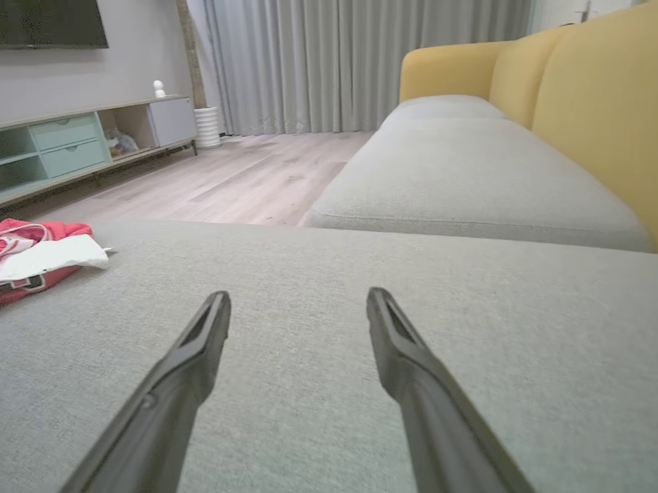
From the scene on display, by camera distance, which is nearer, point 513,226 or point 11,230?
point 11,230

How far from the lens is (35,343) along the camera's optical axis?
0.264 metres

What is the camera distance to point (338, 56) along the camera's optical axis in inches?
138.25

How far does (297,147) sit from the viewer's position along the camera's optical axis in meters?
3.136

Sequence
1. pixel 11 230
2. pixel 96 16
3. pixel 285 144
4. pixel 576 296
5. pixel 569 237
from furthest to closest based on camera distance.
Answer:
pixel 285 144, pixel 96 16, pixel 569 237, pixel 11 230, pixel 576 296

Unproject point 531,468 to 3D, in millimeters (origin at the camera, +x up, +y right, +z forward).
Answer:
(-111, 101, 168)

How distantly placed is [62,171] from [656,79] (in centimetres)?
250.4

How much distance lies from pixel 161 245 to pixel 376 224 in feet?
1.176

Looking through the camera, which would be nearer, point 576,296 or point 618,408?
point 618,408

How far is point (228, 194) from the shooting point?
6.433 ft

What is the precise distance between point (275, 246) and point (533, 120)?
1.418m

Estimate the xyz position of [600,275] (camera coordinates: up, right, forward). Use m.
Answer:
(-0.027, 0.248, 0.330)

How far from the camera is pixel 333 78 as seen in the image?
360.5cm

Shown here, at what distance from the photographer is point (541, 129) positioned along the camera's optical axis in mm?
1294

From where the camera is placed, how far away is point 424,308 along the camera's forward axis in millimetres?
281

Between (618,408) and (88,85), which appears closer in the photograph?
(618,408)

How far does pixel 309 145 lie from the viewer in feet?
10.366

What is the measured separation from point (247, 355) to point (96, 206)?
2165mm

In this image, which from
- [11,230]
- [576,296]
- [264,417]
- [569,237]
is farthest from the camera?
[569,237]

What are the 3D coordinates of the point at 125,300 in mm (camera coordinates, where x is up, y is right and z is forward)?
(-53, -201, 312)

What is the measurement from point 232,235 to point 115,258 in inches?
5.94

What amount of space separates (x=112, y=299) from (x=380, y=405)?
0.907 feet

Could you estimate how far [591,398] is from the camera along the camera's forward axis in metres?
0.202
